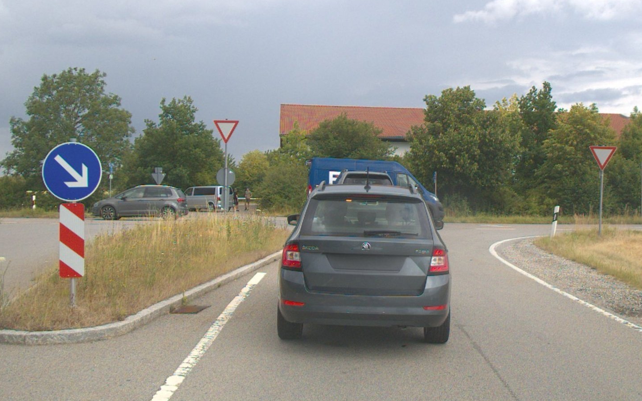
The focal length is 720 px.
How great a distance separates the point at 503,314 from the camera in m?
8.55

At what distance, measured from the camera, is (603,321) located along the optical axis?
818 cm

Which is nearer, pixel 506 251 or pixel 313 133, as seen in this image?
pixel 506 251

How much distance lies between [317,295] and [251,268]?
5.73 meters

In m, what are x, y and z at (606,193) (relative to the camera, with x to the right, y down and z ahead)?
(18.52, -0.44, 45.67)

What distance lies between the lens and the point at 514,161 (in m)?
53.7

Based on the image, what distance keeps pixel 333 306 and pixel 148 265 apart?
555 cm

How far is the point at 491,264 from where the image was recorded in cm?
1406

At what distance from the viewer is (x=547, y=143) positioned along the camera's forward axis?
4764cm

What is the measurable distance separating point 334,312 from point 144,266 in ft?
17.4

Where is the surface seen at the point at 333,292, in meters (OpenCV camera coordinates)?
(0.11, 0.74, 6.09)

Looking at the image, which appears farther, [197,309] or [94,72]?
[94,72]

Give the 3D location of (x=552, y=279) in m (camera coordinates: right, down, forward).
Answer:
(4.06, 1.32, 12.44)

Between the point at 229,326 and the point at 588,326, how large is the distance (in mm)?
3916

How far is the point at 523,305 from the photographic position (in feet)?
30.0

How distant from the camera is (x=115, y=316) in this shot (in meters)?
7.44

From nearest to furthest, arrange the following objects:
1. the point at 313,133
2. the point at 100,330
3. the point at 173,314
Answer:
1. the point at 100,330
2. the point at 173,314
3. the point at 313,133

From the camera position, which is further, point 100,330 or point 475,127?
point 475,127

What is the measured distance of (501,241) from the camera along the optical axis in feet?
65.0

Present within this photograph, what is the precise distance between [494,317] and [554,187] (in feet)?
135

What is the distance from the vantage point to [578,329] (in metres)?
7.69

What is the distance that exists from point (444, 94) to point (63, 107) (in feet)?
77.6

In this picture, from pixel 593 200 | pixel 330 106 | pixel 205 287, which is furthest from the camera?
pixel 330 106
